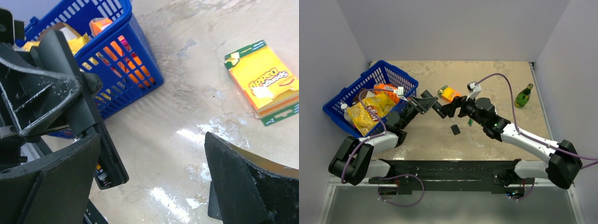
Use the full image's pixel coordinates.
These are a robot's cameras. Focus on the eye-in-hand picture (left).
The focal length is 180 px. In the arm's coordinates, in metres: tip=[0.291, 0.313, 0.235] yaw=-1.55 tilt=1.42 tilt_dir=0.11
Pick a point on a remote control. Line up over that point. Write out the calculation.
Remote control: pixel (105, 156)
Spot straight below the gripper: (213, 180)
Offset right in the picture ≈ -0.040 m
Offset up in the picture ≈ -0.012 m (as if seen from straight overhead; perspective puts the point's pixel above the landing spot)
Picture right, in the arm's axes = (cos(yaw), sin(yaw)) = (cos(-1.55), sin(-1.55)) = (0.021, -1.000)
Picture up, in the arm's axes = (-sin(yaw), cos(yaw)) = (1.000, 0.021)
Move = offset right × picture right + offset up × picture up = -0.040 × (0.021, -1.000) + (-0.012) × (1.000, 0.021) = (-0.013, 0.040) m
New position = tip + move = (0.291, 0.313) + (-0.013, 0.040) = (0.278, 0.353) m
Distance to move = √((-0.013)² + 0.040²) = 0.042 m
Lined up before the move (within 0.02 m)? 0.042 ≥ 0.02, so no
